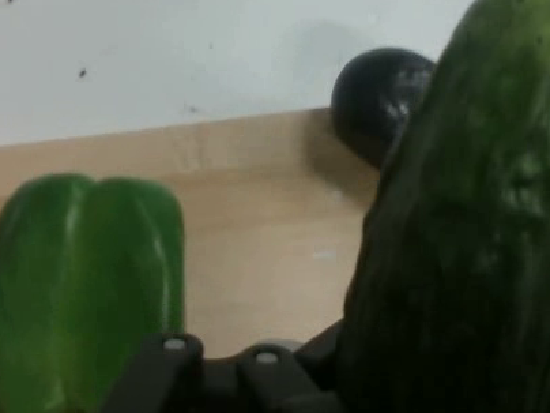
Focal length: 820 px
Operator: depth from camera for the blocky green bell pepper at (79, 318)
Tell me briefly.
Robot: Looks like 9.5 inches.
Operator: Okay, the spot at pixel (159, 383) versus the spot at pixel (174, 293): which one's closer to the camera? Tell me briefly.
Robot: The nearer one is the spot at pixel (159, 383).
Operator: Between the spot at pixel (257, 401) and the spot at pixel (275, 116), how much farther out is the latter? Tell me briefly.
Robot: 7.7 inches more distance.
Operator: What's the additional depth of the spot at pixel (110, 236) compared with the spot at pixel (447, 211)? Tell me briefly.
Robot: Around 5.5 inches, I think.
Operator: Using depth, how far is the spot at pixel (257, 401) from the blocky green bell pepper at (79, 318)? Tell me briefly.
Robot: Roughly 5.0 inches in a straight line.
